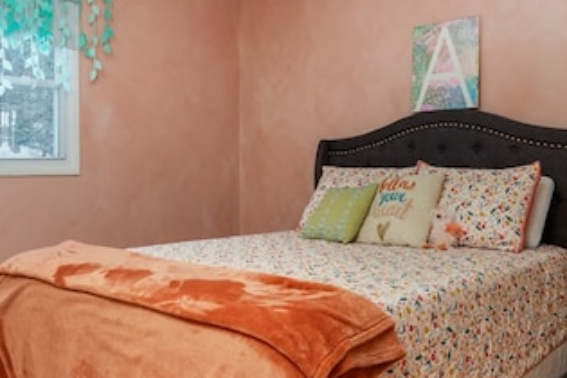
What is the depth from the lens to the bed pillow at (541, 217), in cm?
267.6
